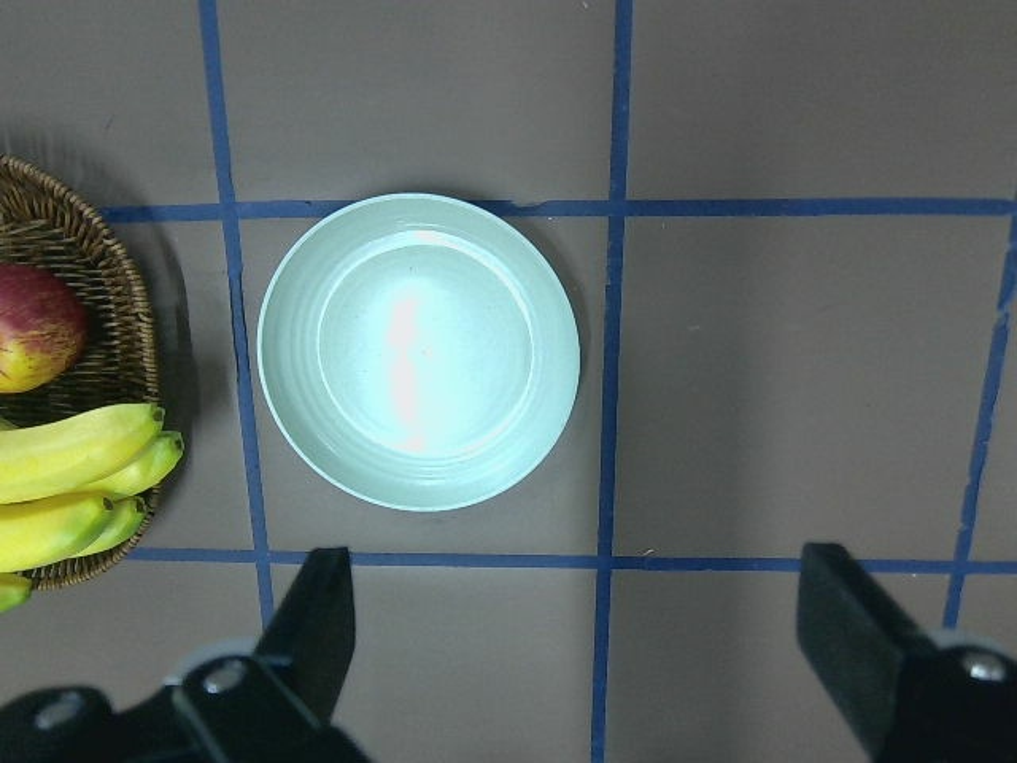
The plate has a depth from the camera of 46.7 cm.
The width across the plate works out to 19.6 cm.
